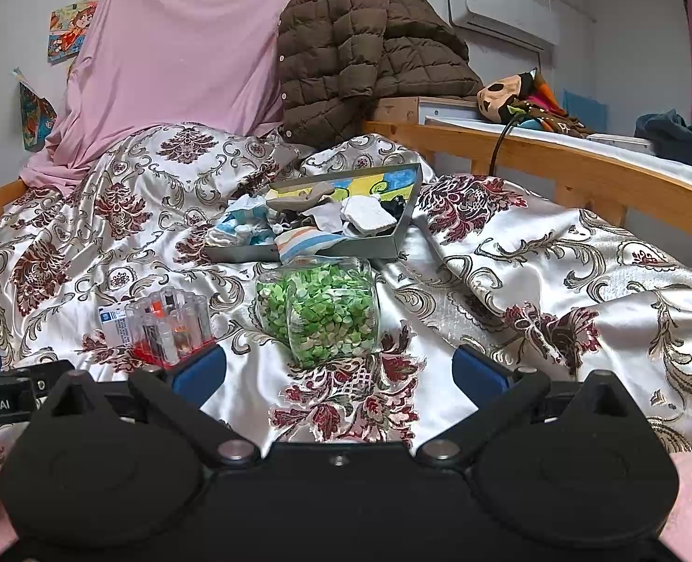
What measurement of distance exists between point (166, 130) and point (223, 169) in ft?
0.984

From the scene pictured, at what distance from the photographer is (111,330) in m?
0.351

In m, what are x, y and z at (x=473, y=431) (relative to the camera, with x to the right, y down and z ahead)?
(0.026, 0.031, 0.062)

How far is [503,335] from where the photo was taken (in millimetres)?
333

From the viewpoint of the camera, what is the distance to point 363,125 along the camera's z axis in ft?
3.106

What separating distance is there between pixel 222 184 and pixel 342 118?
403mm

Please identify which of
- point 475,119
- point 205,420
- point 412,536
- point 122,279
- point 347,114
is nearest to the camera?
point 412,536

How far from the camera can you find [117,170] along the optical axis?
2.422 feet

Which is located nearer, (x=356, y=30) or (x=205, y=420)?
(x=205, y=420)

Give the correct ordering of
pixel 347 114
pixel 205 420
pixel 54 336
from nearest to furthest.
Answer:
pixel 205 420 < pixel 54 336 < pixel 347 114

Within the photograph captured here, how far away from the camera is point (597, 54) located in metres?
1.786

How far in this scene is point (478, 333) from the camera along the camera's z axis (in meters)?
0.339

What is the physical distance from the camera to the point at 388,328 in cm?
34.3

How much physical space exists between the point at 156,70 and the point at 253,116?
443 millimetres

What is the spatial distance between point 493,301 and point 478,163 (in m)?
0.352

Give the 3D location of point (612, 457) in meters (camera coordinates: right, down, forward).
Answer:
(0.049, 0.033, 0.043)

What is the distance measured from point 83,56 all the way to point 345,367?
1404mm

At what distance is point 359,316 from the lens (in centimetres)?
34.9

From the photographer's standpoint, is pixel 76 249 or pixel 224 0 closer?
pixel 76 249

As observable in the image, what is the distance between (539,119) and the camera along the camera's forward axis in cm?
54.1

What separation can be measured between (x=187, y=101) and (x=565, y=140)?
4.034 feet

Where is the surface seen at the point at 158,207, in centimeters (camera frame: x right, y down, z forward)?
(-45.2, -17.4, 73.3)

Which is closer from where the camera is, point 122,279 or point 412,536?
point 412,536
